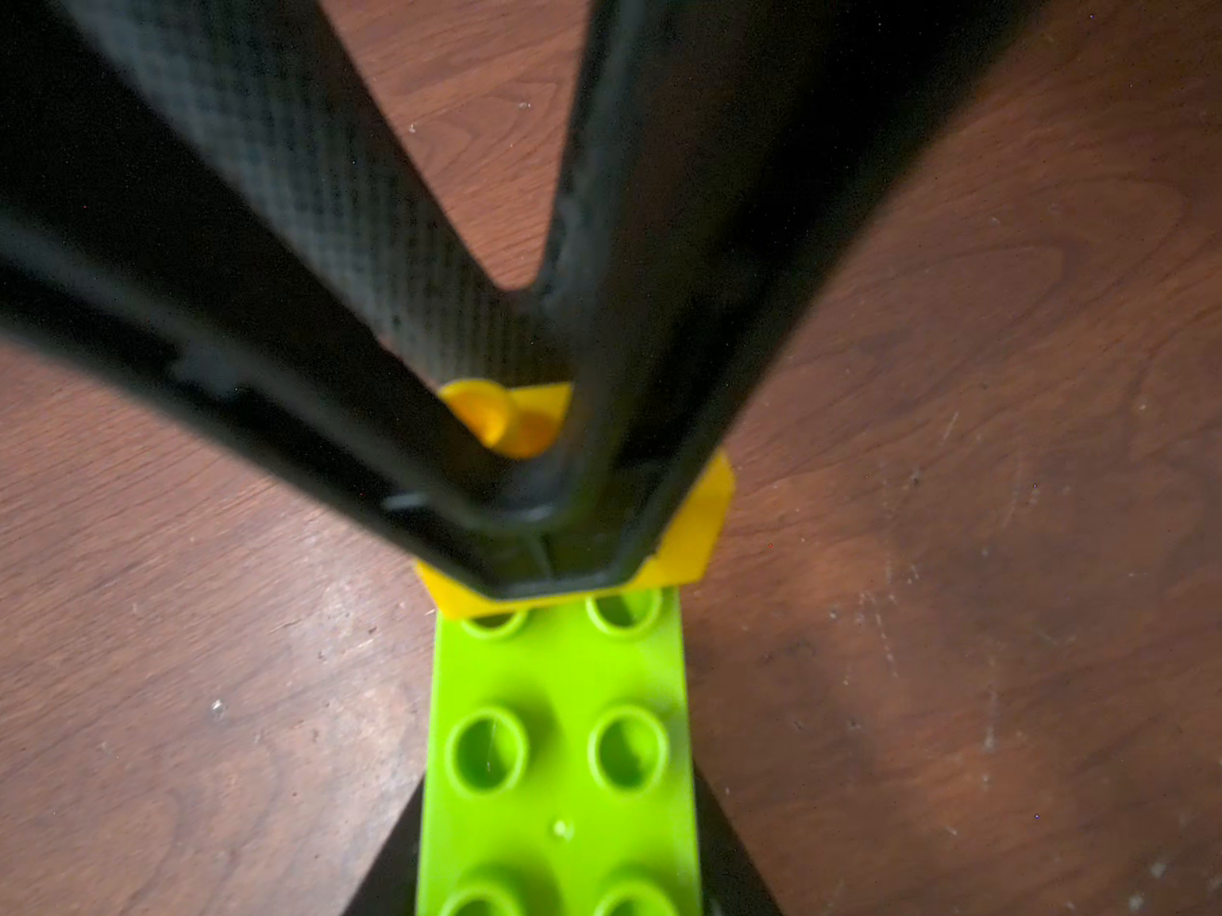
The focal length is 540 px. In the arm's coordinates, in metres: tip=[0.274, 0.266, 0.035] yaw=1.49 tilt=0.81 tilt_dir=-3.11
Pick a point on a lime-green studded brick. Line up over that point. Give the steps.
Lime-green studded brick: at (560, 861)
Spot straight below the gripper: (572, 772)
Offset right in the picture ≈ 0.002 m
Offset up in the picture ≈ -0.004 m
Picture right, in the arm's axes = (cos(yaw), sin(yaw)) = (cos(1.49), sin(1.49)) = (0.081, 0.997)
Picture up, in the arm's axes = (-sin(yaw), cos(yaw)) = (-0.997, 0.081)
Move = offset right × picture right + offset up × picture up = 0.002 × (0.081, 0.997) + (-0.004) × (-0.997, 0.081) = (0.004, 0.002) m
Goal = tip + move = (0.274, 0.266) + (0.004, 0.002) = (0.278, 0.268) m
Length of the move = √(0.004² + 0.002²) = 0.004 m
Lined up to begin with (within 0.02 m)? 0.004 < 0.02, so yes
